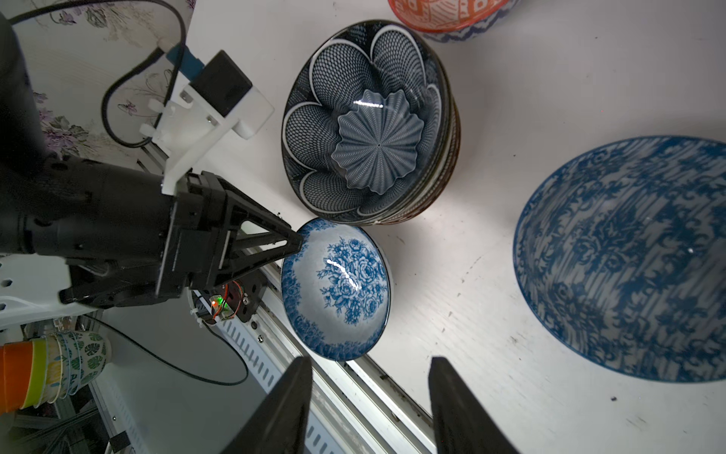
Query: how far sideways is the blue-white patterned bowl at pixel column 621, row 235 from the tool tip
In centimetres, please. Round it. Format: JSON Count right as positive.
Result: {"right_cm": 17}
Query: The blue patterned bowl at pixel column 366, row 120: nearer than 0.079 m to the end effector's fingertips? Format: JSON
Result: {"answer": false}
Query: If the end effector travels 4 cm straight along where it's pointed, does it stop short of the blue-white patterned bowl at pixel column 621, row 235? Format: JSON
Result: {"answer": true}
